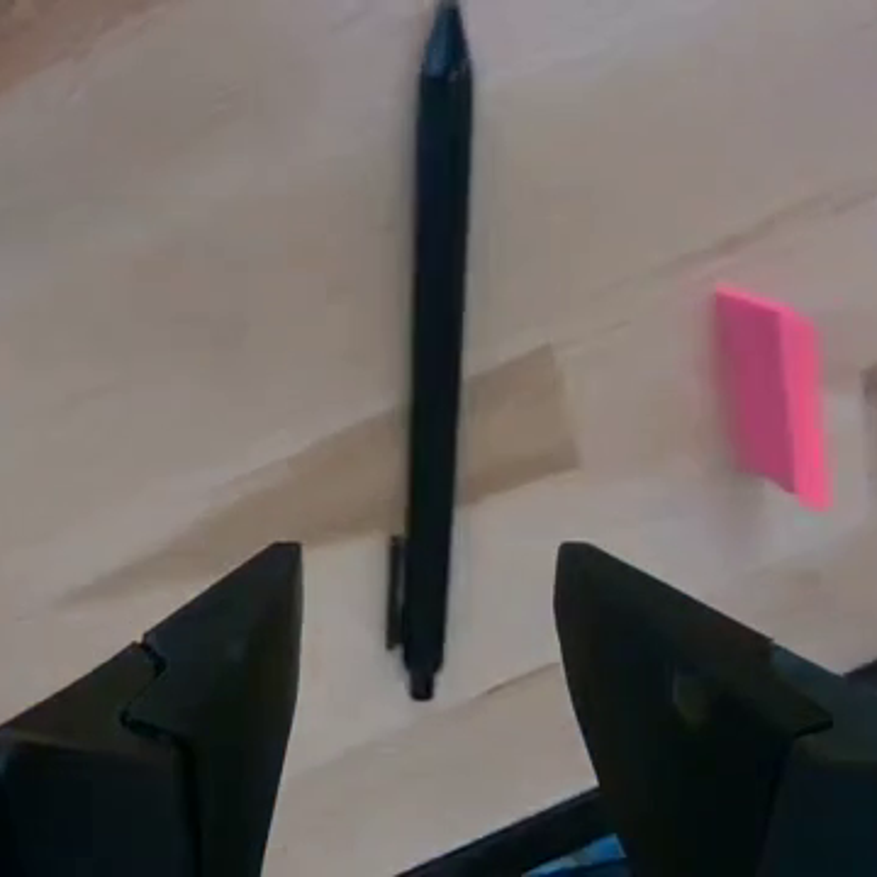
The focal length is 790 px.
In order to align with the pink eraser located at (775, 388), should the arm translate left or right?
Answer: right
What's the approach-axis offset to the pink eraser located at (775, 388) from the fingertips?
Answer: 6.4 cm
